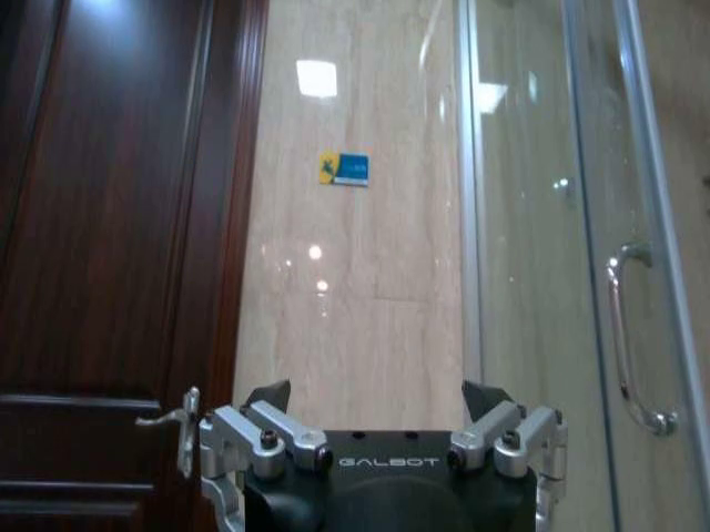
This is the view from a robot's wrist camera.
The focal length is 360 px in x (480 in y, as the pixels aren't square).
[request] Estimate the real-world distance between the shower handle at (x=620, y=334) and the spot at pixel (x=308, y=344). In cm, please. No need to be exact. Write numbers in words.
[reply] fifty-six centimetres
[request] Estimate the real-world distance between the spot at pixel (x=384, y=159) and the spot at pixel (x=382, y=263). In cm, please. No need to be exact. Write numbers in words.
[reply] twenty centimetres
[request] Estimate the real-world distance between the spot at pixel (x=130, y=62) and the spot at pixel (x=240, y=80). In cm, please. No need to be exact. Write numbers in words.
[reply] thirty-seven centimetres
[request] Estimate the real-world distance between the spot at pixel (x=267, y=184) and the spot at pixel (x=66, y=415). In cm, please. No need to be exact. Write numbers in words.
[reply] sixty centimetres
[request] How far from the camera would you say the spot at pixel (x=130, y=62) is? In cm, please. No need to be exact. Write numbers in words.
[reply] one hundred one centimetres
